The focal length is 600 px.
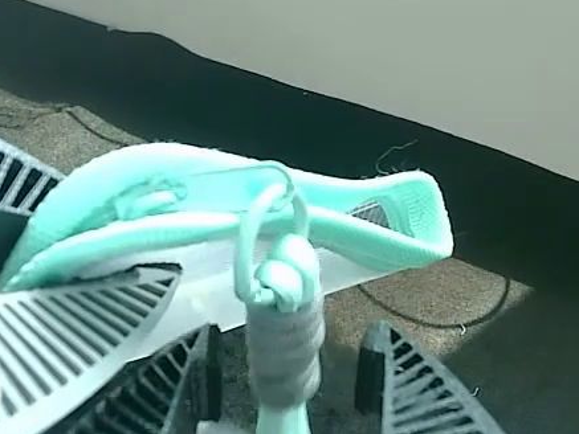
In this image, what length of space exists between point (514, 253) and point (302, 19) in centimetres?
21.0

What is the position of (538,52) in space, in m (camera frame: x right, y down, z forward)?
(0.148, -0.099, 0.379)

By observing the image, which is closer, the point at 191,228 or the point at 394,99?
the point at 191,228

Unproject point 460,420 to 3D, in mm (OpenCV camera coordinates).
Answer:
(28, 33, 100)

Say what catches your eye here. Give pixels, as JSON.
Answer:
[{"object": "grey knot", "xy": [285, 336]}]

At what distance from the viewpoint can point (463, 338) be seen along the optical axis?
34.9 centimetres

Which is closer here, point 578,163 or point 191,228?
point 191,228

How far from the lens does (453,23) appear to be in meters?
0.38

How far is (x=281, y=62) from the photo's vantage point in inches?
17.66

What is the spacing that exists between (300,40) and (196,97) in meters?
0.10

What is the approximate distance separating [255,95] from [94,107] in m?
0.13

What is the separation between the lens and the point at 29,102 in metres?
0.46

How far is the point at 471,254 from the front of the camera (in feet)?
1.30

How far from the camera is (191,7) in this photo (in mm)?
443

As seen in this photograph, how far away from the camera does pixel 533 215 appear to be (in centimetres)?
42.7

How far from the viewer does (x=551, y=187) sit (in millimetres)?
437

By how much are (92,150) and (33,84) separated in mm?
99
